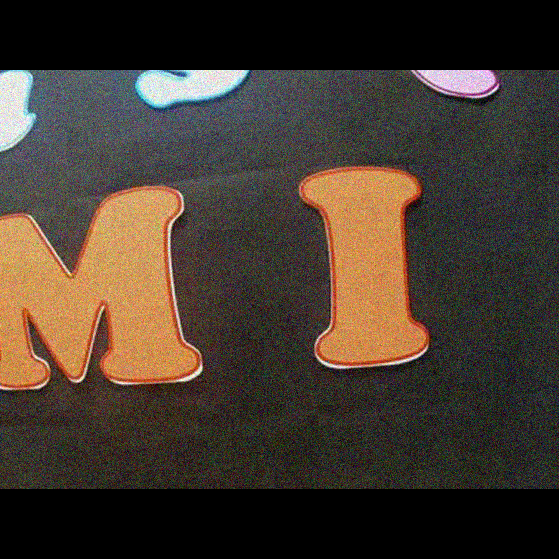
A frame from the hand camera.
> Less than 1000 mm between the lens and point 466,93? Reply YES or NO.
YES
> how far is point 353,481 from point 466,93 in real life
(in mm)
688
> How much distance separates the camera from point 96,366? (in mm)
580
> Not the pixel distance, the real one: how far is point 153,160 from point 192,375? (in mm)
344
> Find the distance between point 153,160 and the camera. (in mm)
581
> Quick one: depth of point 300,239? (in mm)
576
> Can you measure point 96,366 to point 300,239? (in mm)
349
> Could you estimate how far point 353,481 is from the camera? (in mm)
579
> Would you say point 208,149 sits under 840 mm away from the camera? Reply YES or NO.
YES
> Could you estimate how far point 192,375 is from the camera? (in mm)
576
